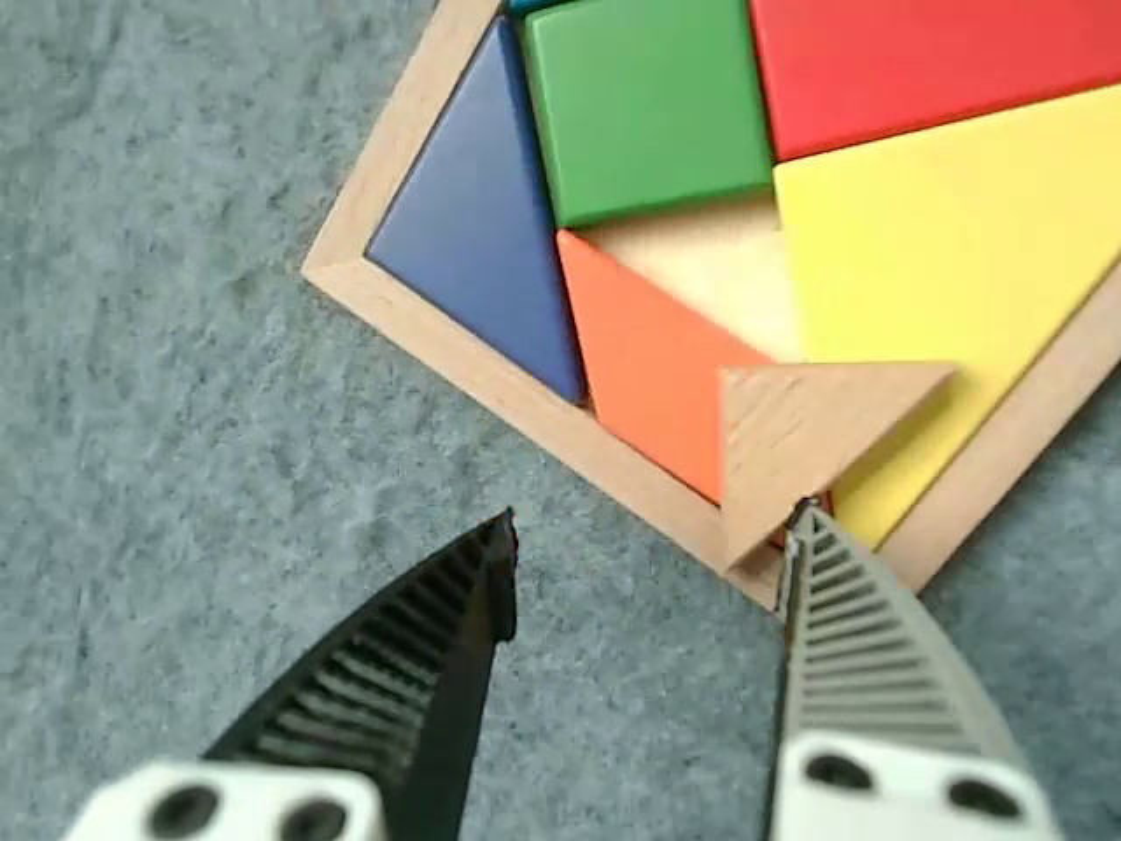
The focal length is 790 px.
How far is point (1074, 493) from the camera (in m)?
0.13
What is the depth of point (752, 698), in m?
0.15
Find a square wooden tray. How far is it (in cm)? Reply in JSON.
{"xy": [440, 333], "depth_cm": 14.4}
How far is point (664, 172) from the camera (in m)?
0.13
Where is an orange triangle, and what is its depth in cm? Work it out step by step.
Pixel: (659, 360)
Edge pixels: (604, 424), (682, 302)
Size in the image = sqrt((682 - 604)^2 + (424 - 302)^2) = 145 px
Real size ≈ 2.5 cm
Depth = focal length * real size / size in the image = 790 * 2.5 / 145 = 13.6 cm
